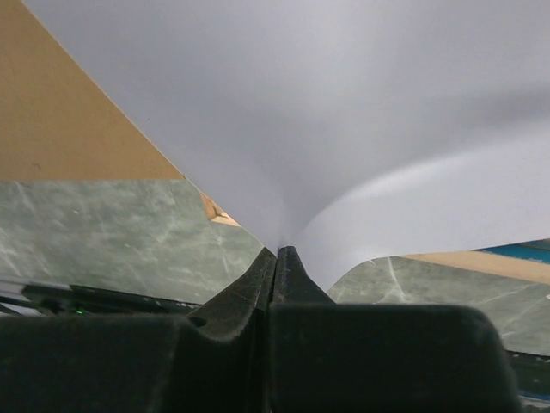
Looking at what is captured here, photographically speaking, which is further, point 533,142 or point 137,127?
point 137,127

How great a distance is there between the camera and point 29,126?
8.95 inches

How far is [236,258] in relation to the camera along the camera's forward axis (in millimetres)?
270

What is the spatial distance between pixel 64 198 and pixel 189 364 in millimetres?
285

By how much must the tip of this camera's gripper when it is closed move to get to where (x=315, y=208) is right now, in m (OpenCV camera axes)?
(0.018, -0.017, 0.040)

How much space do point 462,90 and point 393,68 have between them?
0.027 meters

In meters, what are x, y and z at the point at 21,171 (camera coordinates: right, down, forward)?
(-0.176, -0.024, 0.267)

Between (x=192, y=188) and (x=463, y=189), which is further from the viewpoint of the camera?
(x=192, y=188)

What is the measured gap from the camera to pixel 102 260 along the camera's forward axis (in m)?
0.339

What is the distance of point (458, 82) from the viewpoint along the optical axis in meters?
0.134

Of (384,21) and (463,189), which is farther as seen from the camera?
(463,189)

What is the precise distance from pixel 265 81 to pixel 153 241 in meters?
0.176

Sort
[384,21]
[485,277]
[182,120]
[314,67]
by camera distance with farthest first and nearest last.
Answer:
[485,277], [182,120], [314,67], [384,21]

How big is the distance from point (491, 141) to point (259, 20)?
0.104 metres

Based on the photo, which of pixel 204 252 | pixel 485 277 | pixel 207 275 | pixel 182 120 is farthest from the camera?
pixel 207 275

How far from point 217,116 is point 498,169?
0.414ft

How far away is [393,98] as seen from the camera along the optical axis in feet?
0.481

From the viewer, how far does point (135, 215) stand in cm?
26.9

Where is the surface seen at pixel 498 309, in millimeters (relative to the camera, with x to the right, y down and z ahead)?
(138, 63, 221)

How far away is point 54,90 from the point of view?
19.9 cm

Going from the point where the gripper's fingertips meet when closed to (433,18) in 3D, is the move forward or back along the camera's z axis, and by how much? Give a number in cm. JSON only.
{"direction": "back", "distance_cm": 2.8}

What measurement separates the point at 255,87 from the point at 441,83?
0.075 metres

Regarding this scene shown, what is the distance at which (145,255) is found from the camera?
1.014 ft

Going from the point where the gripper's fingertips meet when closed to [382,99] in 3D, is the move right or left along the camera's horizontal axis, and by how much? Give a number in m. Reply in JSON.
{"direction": "right", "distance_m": 0.041}

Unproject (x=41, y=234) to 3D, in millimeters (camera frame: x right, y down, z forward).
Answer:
(-206, 25, 338)

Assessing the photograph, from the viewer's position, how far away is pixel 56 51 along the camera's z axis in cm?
18.0

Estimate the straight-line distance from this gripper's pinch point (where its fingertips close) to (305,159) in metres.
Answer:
0.050
